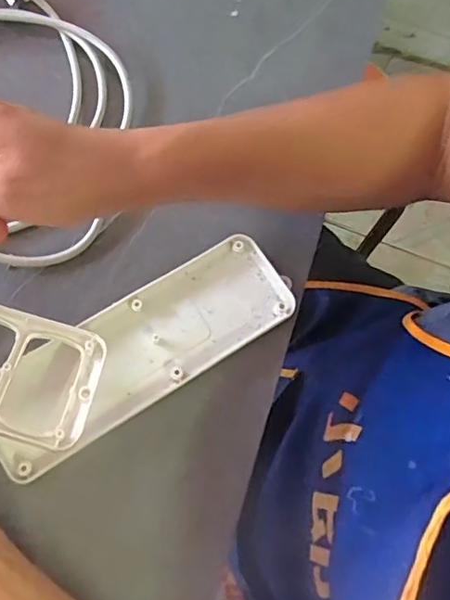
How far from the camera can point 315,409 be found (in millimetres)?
456

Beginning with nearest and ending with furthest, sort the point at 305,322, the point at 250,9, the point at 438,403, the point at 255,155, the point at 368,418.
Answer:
the point at 255,155, the point at 438,403, the point at 368,418, the point at 250,9, the point at 305,322

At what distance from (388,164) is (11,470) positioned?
0.286 m

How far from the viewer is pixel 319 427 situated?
440 mm

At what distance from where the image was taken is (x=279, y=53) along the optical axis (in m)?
0.437

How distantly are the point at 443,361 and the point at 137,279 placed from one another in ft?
0.654

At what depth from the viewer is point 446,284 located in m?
1.250

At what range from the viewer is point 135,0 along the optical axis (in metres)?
0.427

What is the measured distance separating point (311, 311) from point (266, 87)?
23.8cm

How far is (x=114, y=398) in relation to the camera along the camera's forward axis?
349 mm

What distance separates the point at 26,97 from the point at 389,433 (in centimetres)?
36.9

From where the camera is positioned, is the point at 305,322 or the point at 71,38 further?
the point at 305,322

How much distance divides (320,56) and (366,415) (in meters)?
0.297

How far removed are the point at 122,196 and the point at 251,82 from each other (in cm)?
22.5

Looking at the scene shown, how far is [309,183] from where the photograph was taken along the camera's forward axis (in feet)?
1.050

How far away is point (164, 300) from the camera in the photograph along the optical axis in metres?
0.367

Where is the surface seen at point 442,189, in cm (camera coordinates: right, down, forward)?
(13.8, -7.4, 35.1)

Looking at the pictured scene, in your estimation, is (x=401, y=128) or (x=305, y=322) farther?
(x=305, y=322)

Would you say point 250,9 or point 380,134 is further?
point 250,9

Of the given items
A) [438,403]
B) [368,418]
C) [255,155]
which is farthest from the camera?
[368,418]

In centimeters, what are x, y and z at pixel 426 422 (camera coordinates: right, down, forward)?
(11.5, 6.6, 34.8)

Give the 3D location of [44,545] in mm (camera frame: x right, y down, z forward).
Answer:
(-103, 133, 321)

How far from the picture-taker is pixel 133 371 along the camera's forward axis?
355 mm
